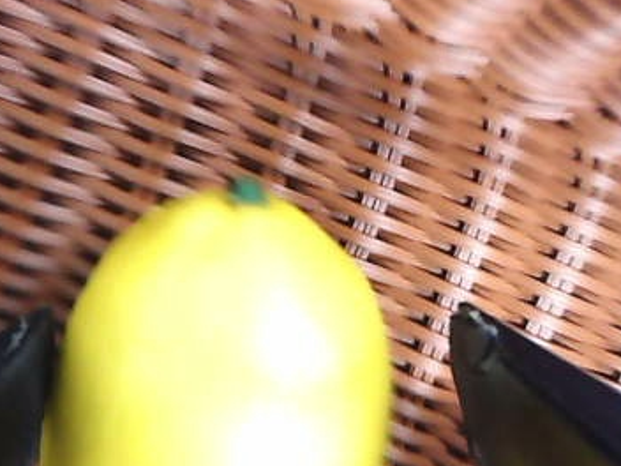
lens-to-surface at x=595, y=152 distance (meters):
0.179
lens-to-surface at x=426, y=92 distance (meters):
0.171
lens-to-surface at x=542, y=149 distance (meters):
0.177
lens-to-surface at x=126, y=216 distance (meters):
0.169
lens-to-surface at x=554, y=7 distance (meters):
0.142
